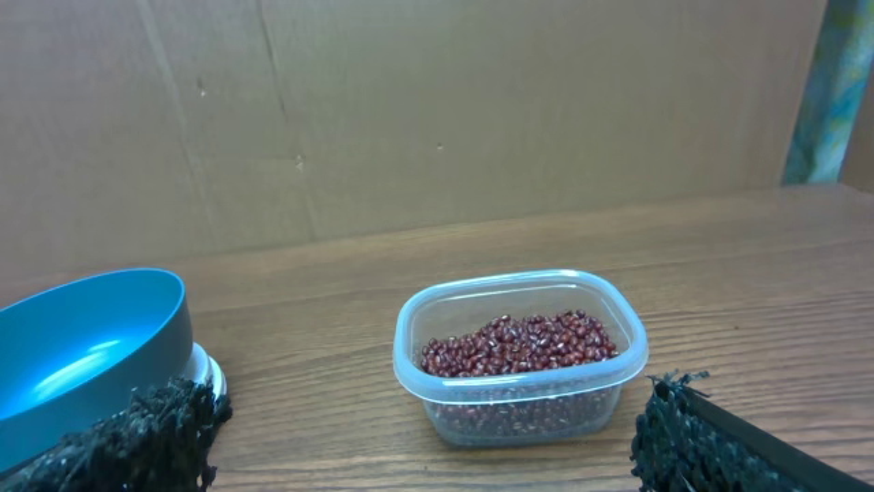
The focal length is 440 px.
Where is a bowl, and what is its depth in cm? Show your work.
Pixel: (544, 405)
Edges: (396, 374), (647, 343)
Span in the image = √((647 - 396)² + (374 - 343)²) = 253 px
Actual span ≈ 15.0 cm
Distance from the camera = focal length × actual span / span in the image = 440 × 15.0 / 253 = 26.1 cm
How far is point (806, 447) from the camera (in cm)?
26.4
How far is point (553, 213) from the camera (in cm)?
62.3
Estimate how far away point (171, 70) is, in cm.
54.8
